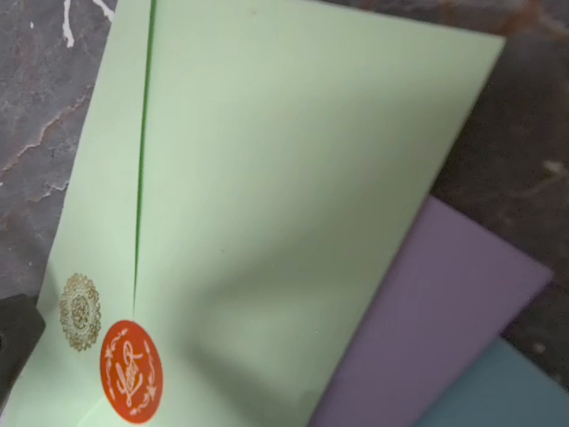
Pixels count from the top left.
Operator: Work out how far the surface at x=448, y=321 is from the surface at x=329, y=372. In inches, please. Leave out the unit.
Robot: 1.2
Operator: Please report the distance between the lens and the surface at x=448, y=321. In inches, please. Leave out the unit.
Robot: 4.1
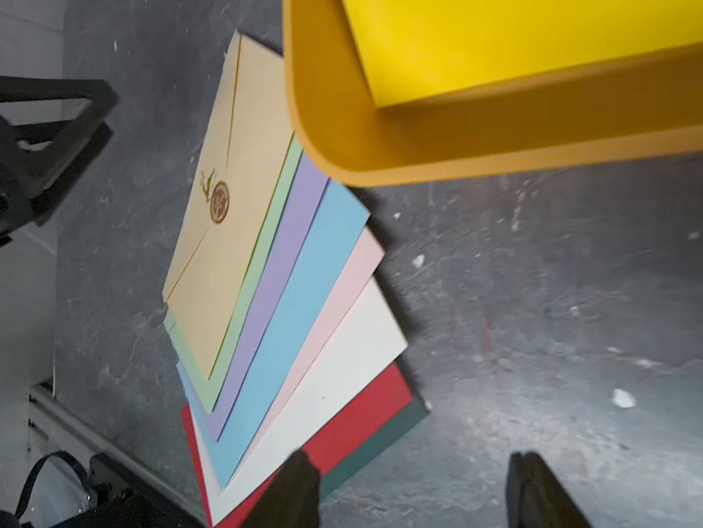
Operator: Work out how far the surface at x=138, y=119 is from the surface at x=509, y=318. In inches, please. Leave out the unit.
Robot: 15.6
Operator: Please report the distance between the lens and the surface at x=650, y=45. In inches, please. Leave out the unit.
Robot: 5.5
